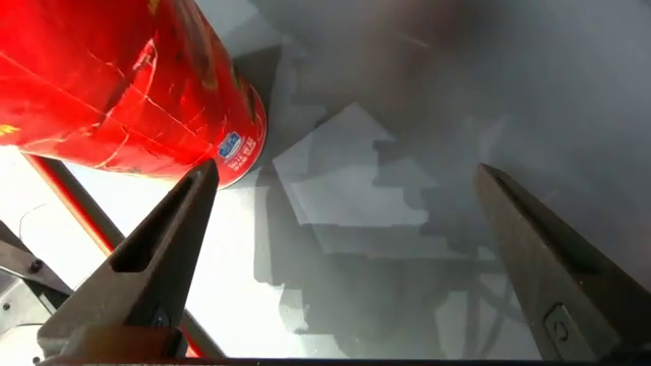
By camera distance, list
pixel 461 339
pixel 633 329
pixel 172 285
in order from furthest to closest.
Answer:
pixel 461 339 > pixel 172 285 > pixel 633 329

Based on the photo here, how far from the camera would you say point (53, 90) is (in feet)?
0.223

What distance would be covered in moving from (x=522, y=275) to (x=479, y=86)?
137 mm

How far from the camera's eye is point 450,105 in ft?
0.634

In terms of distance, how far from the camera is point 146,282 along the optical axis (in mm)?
72

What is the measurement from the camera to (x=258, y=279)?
17.3cm

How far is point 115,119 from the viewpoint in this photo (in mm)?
86

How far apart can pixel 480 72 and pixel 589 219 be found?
10.3 centimetres

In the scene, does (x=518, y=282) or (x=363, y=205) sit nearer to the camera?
(x=518, y=282)

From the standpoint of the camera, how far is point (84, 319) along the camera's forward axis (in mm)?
64

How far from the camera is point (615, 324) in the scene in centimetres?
6.3

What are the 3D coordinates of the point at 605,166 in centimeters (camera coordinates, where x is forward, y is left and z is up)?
(18.9, -16.2, 0.9)

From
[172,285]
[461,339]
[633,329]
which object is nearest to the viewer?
[633,329]

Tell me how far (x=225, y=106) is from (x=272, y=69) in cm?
7.3

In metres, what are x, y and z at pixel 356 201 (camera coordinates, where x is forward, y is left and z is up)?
(0.181, -0.017, -0.011)

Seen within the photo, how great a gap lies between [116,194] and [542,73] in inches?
10.16

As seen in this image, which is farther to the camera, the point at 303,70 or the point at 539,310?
the point at 303,70

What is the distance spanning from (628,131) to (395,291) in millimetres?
168

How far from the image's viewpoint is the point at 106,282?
0.234 ft

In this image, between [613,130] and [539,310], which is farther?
[613,130]

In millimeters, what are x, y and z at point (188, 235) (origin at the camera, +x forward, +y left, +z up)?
(95, 39, -15)

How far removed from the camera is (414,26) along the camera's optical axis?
202 millimetres
